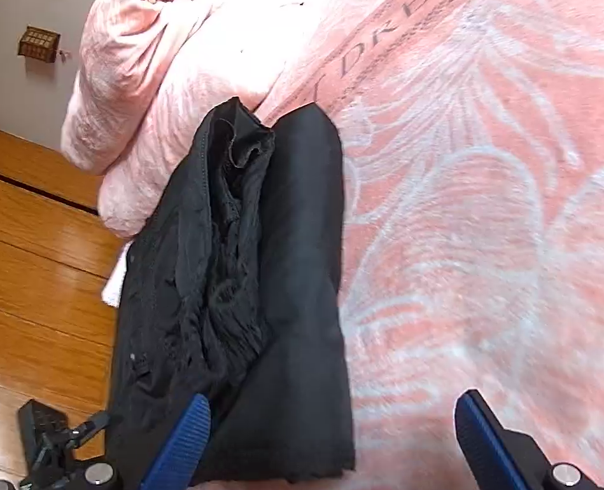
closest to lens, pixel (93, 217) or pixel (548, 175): pixel (548, 175)
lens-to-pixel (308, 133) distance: 22.6 cm
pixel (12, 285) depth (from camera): 169.6 cm
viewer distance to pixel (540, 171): 12.4 cm
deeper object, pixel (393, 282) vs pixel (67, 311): pixel (67, 311)
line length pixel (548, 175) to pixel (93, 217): 253.1 cm
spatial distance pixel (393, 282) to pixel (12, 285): 224.3 cm
